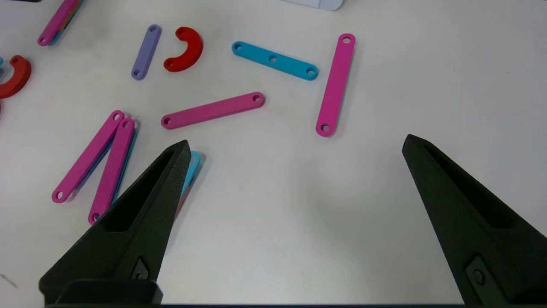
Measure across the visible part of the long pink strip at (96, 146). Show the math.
Physical size ≈ 12.9 cm
Edge pixels: (55, 202), (122, 112)
Apparent size = √((122 - 55)² + (202 - 112)²) = 112 px
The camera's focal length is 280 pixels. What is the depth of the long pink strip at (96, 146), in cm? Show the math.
Depth = focal length · physical size / apparent size = 280 · 12.9 / 112 = 32.2 cm
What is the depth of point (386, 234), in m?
0.26
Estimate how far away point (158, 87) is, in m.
0.36
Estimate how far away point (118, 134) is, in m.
0.34
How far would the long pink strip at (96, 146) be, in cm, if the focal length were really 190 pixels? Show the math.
Depth = focal length · physical size / apparent size = 190 · 12.9 / 112 = 21.9 cm
